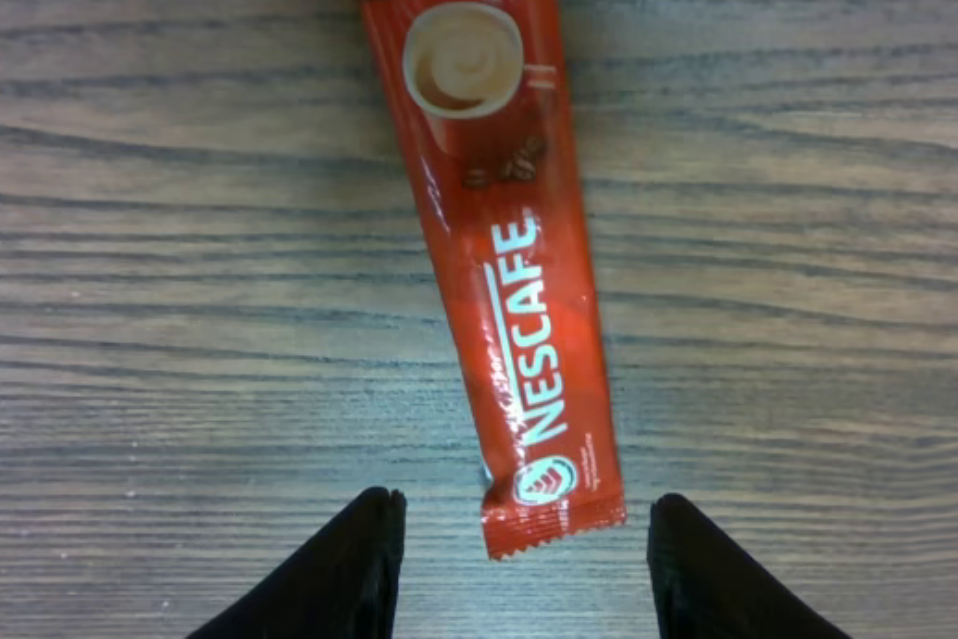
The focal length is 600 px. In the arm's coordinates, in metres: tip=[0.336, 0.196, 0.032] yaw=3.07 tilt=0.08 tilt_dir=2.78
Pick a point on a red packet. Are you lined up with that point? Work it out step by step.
Red packet: at (464, 26)
Where the gripper would land: (520, 424)
Gap right in the picture: about -0.008 m
Gap up in the picture: about 0.071 m
Picture right, in the arm's axes = (cos(yaw), sin(yaw)) = (cos(3.07), sin(3.07)) = (-0.997, 0.072)
Picture up, in the arm's axes = (-sin(yaw), cos(yaw)) = (-0.072, -0.997)
Move = gap right * picture right + gap up * picture up = -0.008 * (-0.997, 0.072) + 0.071 * (-0.072, -0.997) = (0.003, -0.071) m
New position = tip + move = (0.336, 0.196) + (0.003, -0.071) = (0.339, 0.125) m
Distance to move = sqrt(0.003^2 + (-0.071)^2) = 0.071 m
Lined up (within 0.02 m)? 0.071 >= 0.02, so no
